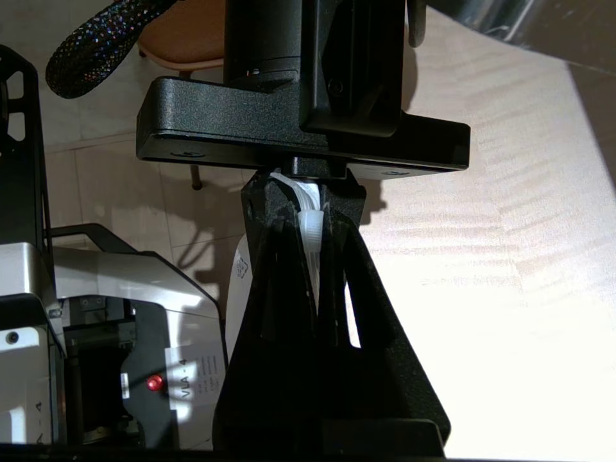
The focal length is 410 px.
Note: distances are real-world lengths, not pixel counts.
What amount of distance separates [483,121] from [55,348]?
17.42 inches

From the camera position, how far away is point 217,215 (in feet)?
3.452

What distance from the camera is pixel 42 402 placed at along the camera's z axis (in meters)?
0.364

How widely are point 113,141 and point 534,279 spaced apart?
3.542 feet

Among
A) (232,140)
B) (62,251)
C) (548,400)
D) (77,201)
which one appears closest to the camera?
(232,140)

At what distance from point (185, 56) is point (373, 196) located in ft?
1.563

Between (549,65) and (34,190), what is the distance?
0.471 m

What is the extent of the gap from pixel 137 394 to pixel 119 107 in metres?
0.781

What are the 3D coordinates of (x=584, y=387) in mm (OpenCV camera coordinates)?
(158, 90, 245)

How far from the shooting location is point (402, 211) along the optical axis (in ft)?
0.838

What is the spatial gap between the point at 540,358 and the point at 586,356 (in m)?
0.028

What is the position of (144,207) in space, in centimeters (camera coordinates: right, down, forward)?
(-42.1, -6.1, 103.3)

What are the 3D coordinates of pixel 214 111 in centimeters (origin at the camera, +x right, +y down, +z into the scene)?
(-2.7, -3.4, 11.7)

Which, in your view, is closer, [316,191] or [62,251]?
[316,191]

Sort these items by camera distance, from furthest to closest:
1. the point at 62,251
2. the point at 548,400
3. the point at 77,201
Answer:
the point at 77,201
the point at 62,251
the point at 548,400

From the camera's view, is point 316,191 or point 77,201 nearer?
point 316,191

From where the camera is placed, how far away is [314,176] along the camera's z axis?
12.2 cm

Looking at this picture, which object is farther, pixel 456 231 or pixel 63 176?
pixel 63 176

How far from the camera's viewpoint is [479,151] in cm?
27.1

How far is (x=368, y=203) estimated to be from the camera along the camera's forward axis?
254 millimetres

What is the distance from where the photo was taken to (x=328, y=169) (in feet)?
0.409

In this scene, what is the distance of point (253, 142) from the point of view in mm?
114

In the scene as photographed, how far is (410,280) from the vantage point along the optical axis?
24.6 cm
